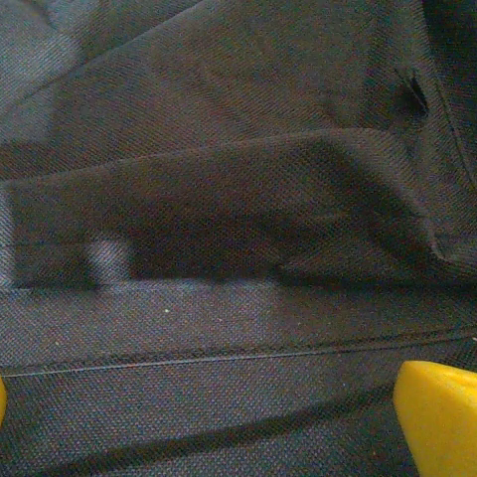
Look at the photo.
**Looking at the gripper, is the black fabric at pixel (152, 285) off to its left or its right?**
left

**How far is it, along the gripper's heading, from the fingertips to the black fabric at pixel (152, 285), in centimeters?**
4.9 cm

